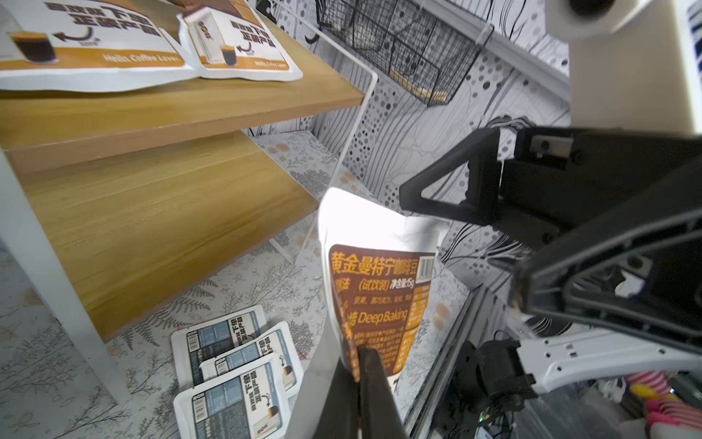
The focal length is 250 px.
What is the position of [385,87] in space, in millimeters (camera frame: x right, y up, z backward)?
(89, 361, -716)

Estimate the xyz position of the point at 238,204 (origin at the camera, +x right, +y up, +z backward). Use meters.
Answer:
(-0.159, 0.020, -0.337)

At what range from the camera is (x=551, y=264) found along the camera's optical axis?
0.246 ft

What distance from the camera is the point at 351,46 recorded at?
63.8cm

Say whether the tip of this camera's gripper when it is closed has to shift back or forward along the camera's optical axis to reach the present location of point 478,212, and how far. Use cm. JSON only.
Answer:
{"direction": "forward", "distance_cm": 8.5}

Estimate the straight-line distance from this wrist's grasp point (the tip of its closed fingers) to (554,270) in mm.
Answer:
73

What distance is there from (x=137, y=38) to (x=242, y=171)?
253 mm

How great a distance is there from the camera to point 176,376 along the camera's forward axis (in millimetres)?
327

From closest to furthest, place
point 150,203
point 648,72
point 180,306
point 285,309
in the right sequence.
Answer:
point 648,72 < point 150,203 < point 180,306 < point 285,309

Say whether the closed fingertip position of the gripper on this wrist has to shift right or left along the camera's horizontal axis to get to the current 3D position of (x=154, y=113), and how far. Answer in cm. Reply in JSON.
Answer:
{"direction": "left", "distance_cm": 10.9}

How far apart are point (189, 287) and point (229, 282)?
188 millimetres

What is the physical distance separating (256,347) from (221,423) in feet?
0.280

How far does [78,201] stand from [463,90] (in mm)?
710

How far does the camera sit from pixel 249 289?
436 millimetres

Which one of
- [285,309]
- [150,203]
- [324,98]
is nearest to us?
[324,98]

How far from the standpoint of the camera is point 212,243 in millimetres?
287

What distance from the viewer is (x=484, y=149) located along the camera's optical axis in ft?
0.546

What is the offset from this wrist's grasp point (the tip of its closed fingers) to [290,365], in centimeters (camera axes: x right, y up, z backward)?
(-9.9, -15.6, -28.2)

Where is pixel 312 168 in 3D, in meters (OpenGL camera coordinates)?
(-0.127, 0.146, -0.731)

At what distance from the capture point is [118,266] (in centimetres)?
23.5

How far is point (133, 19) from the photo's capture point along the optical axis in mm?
137

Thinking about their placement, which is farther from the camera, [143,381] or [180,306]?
[180,306]

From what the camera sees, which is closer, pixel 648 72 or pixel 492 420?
pixel 648 72

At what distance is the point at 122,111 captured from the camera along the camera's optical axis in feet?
0.409

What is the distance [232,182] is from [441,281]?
54.3cm

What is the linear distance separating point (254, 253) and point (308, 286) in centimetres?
12.2

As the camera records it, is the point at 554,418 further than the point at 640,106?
Yes
